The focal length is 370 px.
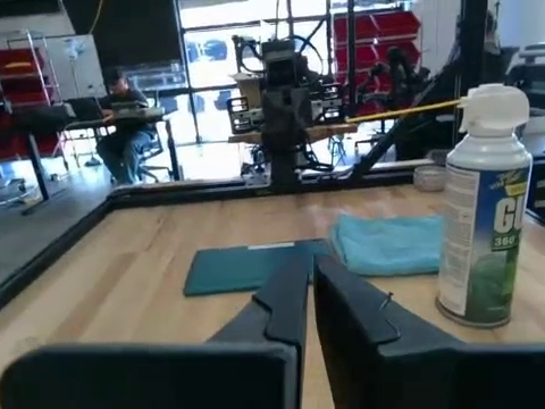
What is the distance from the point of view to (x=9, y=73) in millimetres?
3978

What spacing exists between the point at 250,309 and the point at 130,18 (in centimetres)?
449.5

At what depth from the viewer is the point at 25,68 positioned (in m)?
3.97

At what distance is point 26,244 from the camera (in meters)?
2.91

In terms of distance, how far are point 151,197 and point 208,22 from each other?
136.44 inches

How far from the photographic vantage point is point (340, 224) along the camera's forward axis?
21.74 inches

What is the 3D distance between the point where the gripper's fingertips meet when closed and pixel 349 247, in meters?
0.39

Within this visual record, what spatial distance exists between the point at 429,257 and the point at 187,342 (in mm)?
297

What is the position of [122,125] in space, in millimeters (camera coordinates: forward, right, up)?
(3658, -1490, 782)

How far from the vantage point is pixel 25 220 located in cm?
341.5

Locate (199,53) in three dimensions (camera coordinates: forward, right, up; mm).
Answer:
(3811, -757, 1555)

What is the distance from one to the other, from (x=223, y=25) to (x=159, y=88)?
3.014 ft

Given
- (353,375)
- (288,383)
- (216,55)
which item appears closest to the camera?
(288,383)

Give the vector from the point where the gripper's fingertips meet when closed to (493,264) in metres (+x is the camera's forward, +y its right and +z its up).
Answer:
(0.217, 0.188, -0.034)

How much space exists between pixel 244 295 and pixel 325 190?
0.37m

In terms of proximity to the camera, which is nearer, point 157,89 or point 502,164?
point 502,164

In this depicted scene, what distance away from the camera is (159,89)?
3872 millimetres

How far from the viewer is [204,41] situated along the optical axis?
377.1cm

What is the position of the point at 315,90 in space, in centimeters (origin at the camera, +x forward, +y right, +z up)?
(58.4, 6.8, 18.1)

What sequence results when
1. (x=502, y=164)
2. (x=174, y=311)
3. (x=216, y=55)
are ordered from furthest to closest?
(x=216, y=55) → (x=174, y=311) → (x=502, y=164)

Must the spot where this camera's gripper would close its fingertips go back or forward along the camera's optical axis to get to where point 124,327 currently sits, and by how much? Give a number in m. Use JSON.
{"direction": "forward", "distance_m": 0.286}

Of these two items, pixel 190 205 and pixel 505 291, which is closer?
pixel 505 291

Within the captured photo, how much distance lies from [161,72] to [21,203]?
203.4 centimetres

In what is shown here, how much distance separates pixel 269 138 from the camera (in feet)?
2.34

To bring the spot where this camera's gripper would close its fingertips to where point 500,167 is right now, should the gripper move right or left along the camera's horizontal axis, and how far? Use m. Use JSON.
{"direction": "right", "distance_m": 0.175}

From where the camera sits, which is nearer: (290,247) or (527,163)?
(527,163)

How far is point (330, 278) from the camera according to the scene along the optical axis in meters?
0.09
